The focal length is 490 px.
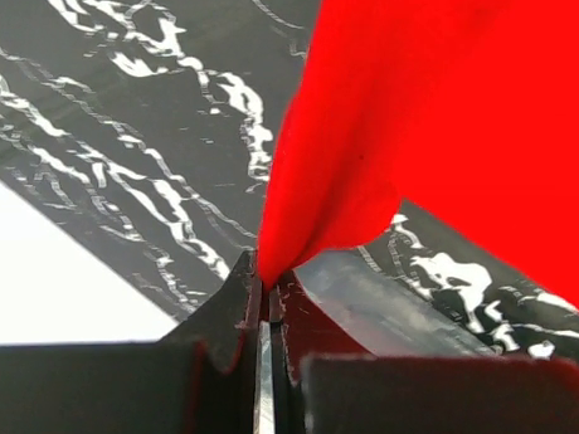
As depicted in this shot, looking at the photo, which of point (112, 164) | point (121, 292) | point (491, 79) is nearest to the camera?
point (491, 79)

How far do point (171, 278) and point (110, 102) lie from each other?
0.500 ft

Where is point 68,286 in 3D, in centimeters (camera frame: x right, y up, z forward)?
(-21.6, -6.8, 47.4)

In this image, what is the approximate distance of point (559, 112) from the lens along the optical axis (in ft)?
0.63

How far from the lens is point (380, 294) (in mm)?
292

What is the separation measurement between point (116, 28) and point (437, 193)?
0.20 metres

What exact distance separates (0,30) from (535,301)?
1.203 ft

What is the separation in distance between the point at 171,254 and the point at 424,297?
0.634 feet

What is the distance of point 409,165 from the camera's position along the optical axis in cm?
22.9

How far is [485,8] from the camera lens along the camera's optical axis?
0.18m

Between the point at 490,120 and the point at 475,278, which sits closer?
the point at 490,120

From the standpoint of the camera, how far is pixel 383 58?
0.20 metres

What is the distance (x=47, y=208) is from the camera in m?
0.43

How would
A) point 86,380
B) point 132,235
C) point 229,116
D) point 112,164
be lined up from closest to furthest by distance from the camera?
point 86,380, point 229,116, point 112,164, point 132,235

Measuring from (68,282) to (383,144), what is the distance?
1.233ft

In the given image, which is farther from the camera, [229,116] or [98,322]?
[98,322]

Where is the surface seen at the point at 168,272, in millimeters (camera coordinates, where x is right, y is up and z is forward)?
(-98, -45, 395)

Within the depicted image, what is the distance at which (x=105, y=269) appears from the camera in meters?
0.44

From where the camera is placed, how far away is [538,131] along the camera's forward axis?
198 mm

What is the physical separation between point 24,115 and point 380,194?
0.922 feet

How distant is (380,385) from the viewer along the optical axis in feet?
0.13

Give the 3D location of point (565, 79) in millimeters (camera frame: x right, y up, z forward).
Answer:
(103, 51, 183)

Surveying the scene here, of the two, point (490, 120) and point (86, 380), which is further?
point (490, 120)
